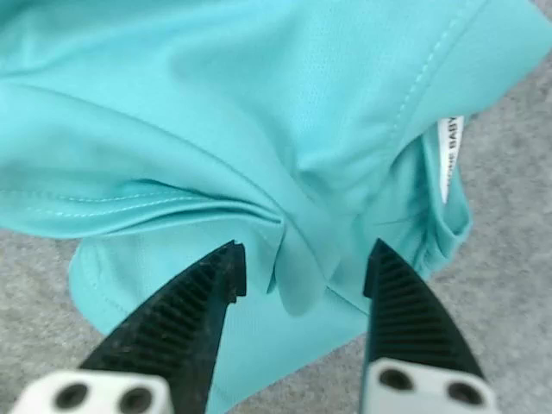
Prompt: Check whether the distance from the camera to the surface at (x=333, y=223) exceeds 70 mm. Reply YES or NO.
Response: YES

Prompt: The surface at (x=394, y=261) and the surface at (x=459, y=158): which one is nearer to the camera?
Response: The surface at (x=394, y=261)

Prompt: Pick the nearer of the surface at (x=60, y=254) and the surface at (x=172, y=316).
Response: The surface at (x=172, y=316)

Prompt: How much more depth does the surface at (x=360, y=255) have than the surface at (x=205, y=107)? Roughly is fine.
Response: 35 mm

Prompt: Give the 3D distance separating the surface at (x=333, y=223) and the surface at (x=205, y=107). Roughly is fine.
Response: 62 mm

